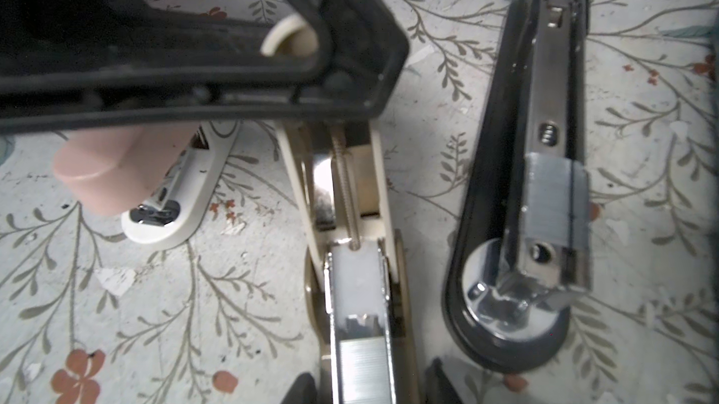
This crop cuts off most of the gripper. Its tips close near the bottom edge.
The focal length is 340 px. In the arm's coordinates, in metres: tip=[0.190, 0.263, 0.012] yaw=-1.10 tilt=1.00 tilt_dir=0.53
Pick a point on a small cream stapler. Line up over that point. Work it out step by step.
Small cream stapler: pixel (355, 281)
Where the gripper would land: (367, 391)
Gap right in the image ≈ -0.001 m
Gap up in the image ≈ 0.023 m
Image right, in the arm's axes = (cos(yaw), sin(yaw)) = (cos(-1.10), sin(-1.10)) = (0.454, -0.891)
Image up, in the arm's axes = (-sin(yaw), cos(yaw)) = (0.891, 0.454)
Move = gap right × image right + gap up × image up = -0.001 × (0.454, -0.891) + 0.023 × (0.891, 0.454) = (0.020, 0.011) m
Goal = tip + move = (0.190, 0.263) + (0.020, 0.011) = (0.210, 0.274) m
Length of the move = √(0.020² + 0.011²) = 0.023 m
Already lined up (within 0.02 m)? 0.023 ≥ 0.02, so no
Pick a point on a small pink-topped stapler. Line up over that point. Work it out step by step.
Small pink-topped stapler: pixel (101, 177)
Where the gripper would land: (367, 391)
Gap right in the image ≈ -0.071 m
Gap up in the image ≈ 0.048 m
Image right, in the arm's axes = (cos(yaw), sin(yaw)) = (cos(-1.10), sin(-1.10)) = (0.454, -0.891)
Image up, in the arm's axes = (-sin(yaw), cos(yaw)) = (0.891, 0.454)
Move = gap right × image right + gap up × image up = -0.071 × (0.454, -0.891) + 0.048 × (0.891, 0.454) = (0.011, 0.085) m
Goal = tip + move = (0.190, 0.263) + (0.011, 0.085) = (0.201, 0.348) m
Length of the move = √(0.011² + 0.085²) = 0.086 m
Already lined up (within 0.02 m)? 0.086 ≥ 0.02, so no
